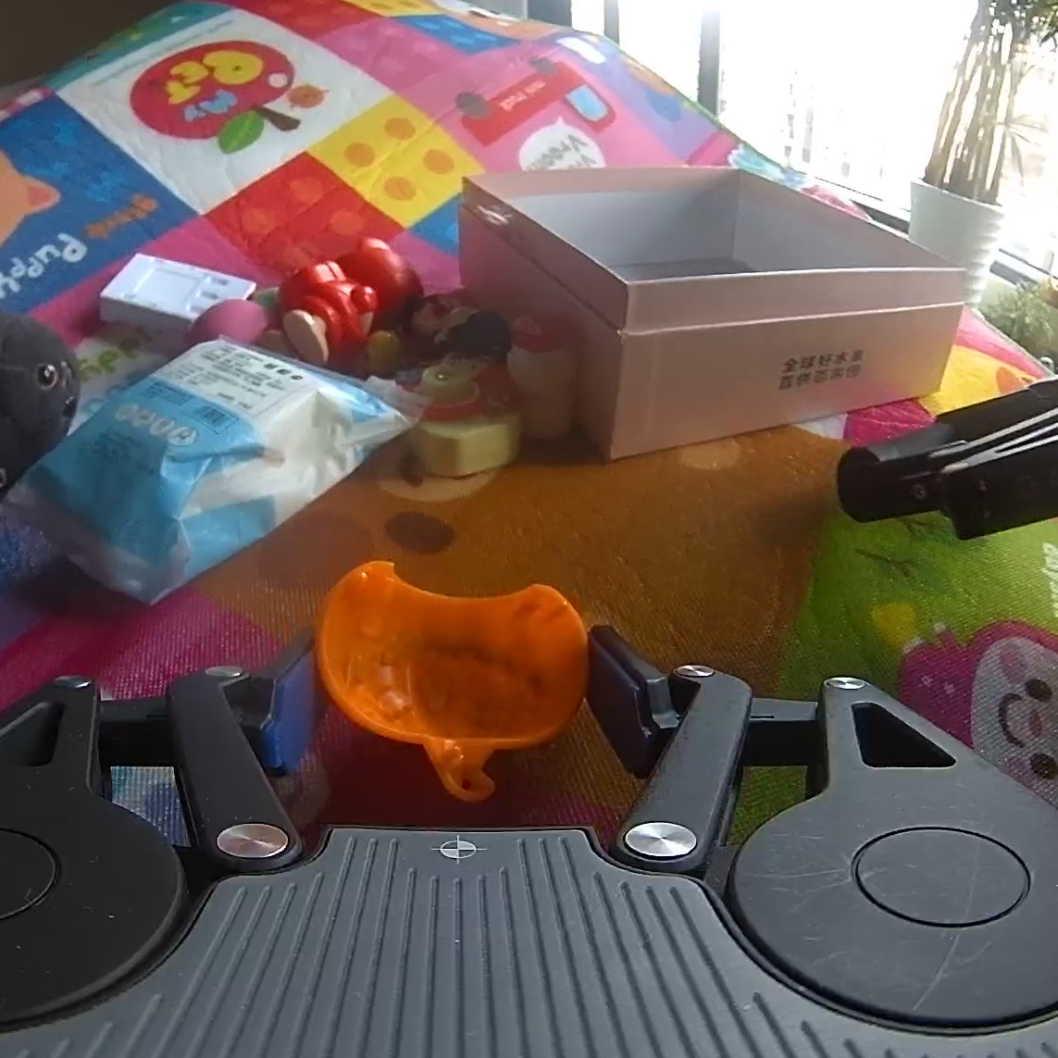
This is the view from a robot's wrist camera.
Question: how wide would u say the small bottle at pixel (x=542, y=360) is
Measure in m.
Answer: 0.024 m.

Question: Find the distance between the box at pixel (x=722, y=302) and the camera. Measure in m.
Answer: 0.226 m.

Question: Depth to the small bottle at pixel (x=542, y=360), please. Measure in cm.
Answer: 24.5 cm.

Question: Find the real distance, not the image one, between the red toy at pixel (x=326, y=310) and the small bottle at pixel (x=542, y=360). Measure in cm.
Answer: 10.1 cm.

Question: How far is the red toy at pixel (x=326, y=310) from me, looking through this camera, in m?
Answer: 0.288 m.

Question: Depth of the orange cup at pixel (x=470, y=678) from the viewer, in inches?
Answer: 5.3 in.

